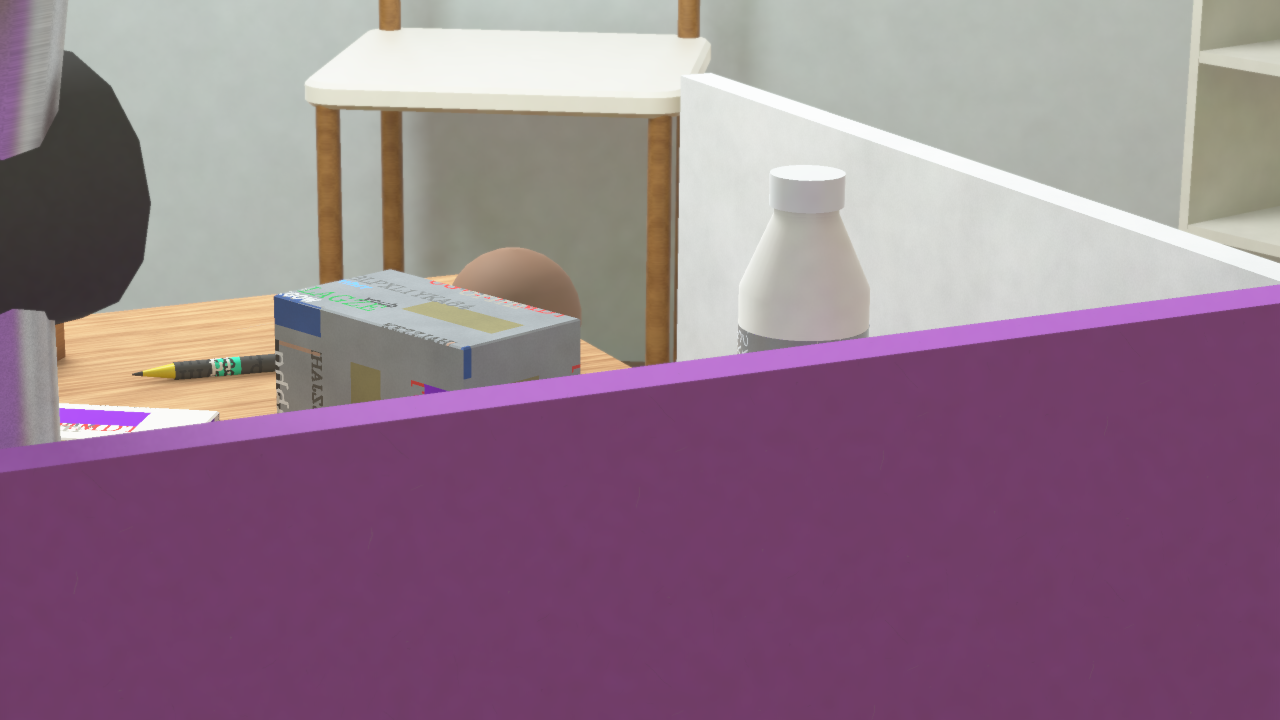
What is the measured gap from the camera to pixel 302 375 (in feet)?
3.921

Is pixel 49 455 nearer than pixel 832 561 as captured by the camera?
Yes

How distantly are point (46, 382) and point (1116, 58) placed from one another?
2.767 metres

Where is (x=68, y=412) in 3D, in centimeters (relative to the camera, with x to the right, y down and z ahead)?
(-23.9, 2.2, 113.8)

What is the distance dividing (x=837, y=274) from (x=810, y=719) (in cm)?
26.2

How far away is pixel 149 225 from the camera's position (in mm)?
3673

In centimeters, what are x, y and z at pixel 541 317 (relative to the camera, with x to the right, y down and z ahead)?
(-4.2, -1.8, 116.5)

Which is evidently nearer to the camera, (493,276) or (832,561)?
(832,561)

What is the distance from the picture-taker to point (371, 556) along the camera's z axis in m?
0.765

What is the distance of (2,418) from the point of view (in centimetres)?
84.8

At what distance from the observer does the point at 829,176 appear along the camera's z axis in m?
1.067

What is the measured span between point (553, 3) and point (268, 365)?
224.8 cm

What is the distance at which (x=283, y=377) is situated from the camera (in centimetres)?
120.5

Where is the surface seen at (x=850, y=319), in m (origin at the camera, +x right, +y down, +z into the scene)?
(0.083, -0.016, 1.069)

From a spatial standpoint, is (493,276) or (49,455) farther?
(493,276)

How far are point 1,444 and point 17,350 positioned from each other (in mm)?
30

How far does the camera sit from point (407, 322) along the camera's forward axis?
3.790 feet

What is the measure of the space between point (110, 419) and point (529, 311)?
7.24 inches

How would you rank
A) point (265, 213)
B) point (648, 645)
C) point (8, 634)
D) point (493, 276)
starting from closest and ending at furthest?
point (8, 634) < point (648, 645) < point (493, 276) < point (265, 213)

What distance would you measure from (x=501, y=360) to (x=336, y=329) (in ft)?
0.274

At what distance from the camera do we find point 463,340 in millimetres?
1128

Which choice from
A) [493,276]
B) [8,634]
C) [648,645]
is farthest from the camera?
[493,276]

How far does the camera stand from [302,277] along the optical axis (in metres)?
3.671
